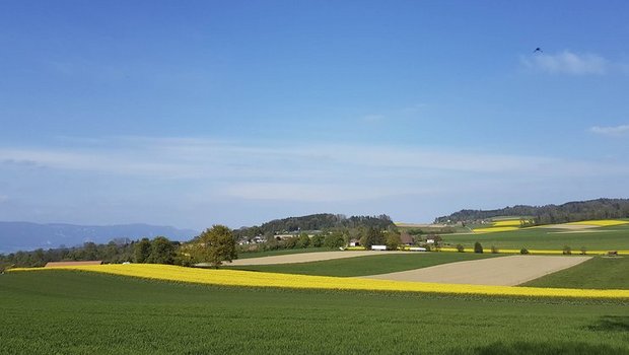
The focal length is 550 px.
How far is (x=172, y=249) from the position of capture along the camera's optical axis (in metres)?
79.2

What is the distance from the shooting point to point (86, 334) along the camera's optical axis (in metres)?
14.8

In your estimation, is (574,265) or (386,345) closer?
(386,345)

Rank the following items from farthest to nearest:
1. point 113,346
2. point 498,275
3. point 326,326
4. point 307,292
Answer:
point 498,275 → point 307,292 → point 326,326 → point 113,346

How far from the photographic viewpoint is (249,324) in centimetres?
1733

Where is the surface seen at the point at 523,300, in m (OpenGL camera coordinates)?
(13.02, -7.66, -33.91)

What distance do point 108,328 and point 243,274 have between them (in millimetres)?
34574

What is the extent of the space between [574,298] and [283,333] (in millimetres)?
25667

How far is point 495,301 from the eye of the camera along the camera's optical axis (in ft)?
108

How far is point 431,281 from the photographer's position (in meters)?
51.4

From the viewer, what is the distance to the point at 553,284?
47.2 meters

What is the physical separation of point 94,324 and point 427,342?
997cm

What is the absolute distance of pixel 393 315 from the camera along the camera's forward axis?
20.3 m

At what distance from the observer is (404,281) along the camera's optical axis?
49156 millimetres

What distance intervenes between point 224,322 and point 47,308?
8.74m

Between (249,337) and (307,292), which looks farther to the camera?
(307,292)

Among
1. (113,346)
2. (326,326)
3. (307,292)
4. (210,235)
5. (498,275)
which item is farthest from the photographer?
(210,235)

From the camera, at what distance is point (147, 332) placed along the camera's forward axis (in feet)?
50.3

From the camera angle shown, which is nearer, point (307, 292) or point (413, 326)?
point (413, 326)

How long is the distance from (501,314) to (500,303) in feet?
34.5

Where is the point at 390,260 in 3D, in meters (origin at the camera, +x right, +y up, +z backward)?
(11.08, -12.12, -79.94)

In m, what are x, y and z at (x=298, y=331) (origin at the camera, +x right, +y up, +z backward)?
(-0.46, -4.46, -15.84)

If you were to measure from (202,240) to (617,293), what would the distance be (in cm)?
4562
